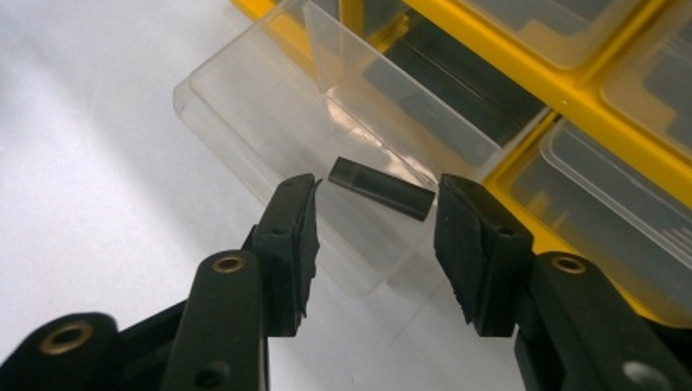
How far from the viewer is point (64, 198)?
24.9 cm

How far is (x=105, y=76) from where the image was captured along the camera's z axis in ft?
0.93

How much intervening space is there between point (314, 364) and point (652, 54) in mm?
204

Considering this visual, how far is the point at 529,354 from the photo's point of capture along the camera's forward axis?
0.229 feet

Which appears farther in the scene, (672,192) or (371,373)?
(371,373)

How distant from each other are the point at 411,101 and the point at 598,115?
76mm

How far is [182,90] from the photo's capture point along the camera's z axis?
15.4cm

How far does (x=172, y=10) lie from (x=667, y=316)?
391 mm

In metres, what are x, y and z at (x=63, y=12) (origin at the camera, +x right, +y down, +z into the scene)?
(-0.236, -0.153, 0.305)

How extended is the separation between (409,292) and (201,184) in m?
0.15

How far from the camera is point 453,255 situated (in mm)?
95

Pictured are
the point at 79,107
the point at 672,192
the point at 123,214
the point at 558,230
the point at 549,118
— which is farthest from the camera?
the point at 79,107

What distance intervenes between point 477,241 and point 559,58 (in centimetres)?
8.5

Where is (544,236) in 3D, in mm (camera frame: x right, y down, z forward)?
(112, 23, 206)

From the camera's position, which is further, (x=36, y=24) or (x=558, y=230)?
(x=36, y=24)

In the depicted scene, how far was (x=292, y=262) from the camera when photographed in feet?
0.25

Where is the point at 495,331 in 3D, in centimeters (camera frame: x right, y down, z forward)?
(3.3, 3.0, 8.1)

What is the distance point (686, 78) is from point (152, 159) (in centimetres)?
27.9

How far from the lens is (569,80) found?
12.8 centimetres

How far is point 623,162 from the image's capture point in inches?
5.14

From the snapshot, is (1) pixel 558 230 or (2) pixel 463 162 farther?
(1) pixel 558 230

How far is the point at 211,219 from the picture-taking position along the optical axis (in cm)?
24.1

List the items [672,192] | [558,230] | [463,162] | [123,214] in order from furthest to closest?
[123,214], [558,230], [463,162], [672,192]
